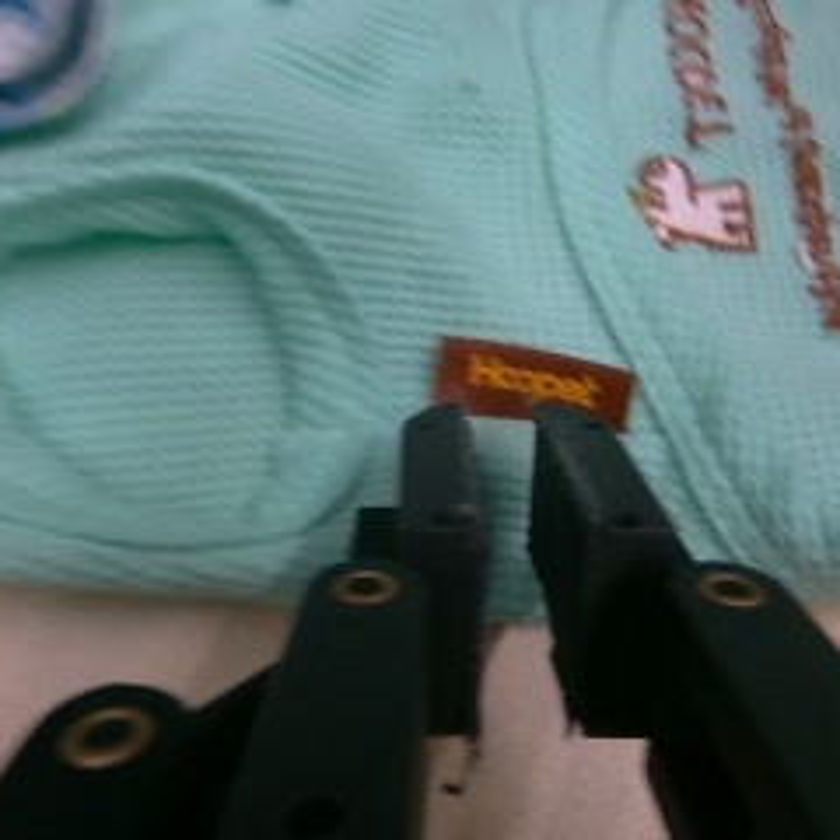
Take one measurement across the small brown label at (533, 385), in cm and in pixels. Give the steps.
Physical size ≈ 2.8 cm
Edge pixels: (440, 372), (627, 398)
Size in the image = √((627 - 440)² + (398 - 372)²) = 189 px
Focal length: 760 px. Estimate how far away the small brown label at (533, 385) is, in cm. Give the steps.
Depth = focal length × physical size / size in the image = 760 × 2.8 / 189 = 11.3 cm
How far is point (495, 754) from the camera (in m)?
0.109
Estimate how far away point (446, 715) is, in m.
0.075
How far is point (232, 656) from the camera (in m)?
0.097
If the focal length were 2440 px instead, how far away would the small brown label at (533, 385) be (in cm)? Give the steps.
Depth = focal length × physical size / size in the image = 2440 × 2.8 / 189 = 36.1 cm
